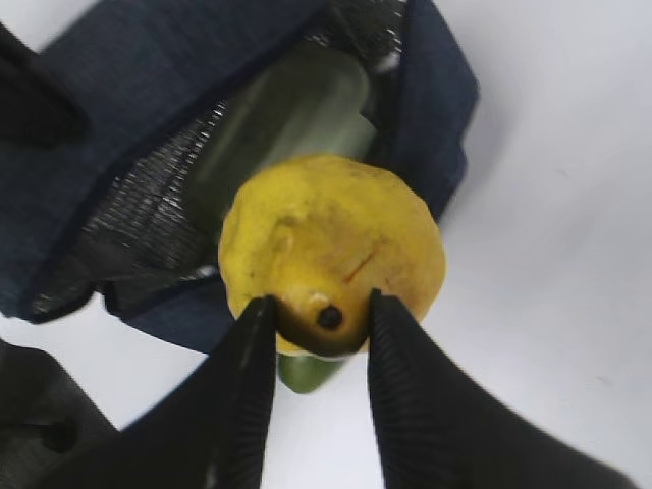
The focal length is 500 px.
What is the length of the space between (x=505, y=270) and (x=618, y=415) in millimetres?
102

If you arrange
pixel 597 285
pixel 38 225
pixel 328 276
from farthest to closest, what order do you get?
pixel 597 285 → pixel 38 225 → pixel 328 276

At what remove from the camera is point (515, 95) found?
34.5 cm

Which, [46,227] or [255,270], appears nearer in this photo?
[255,270]

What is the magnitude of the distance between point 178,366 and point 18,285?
0.157 meters

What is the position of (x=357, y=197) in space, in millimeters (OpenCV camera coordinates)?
(8, -8, 143)

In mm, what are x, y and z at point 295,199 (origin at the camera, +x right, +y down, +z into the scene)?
(-9, -8, 140)

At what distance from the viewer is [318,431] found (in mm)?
333

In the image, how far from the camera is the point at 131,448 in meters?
0.064

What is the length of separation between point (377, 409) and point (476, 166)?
10.38 inches

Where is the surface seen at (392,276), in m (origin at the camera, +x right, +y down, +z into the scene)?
(0.018, 0.014, 0.137)

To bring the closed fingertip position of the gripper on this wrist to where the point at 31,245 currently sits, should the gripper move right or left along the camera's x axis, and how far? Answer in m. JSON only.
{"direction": "left", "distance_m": 0.136}

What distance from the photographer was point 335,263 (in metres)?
0.127

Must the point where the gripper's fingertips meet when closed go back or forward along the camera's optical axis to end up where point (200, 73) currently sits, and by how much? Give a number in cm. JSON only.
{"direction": "forward", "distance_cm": 12.4}

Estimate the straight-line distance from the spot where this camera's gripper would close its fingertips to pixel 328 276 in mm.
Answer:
13

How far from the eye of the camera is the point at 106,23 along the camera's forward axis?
0.764ft

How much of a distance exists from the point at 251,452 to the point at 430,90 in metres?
0.222

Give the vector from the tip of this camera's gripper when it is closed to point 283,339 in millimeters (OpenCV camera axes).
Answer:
(-10, 4, 7)

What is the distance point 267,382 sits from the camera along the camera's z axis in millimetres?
100

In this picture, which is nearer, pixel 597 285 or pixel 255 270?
pixel 255 270

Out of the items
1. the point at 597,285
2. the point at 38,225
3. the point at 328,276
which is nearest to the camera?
the point at 328,276

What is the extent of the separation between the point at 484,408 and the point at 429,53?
220 millimetres

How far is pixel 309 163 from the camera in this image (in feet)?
0.504

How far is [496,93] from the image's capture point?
0.348 metres

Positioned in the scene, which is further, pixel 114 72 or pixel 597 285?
pixel 597 285

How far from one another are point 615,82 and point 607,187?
73 mm

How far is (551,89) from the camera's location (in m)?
0.340
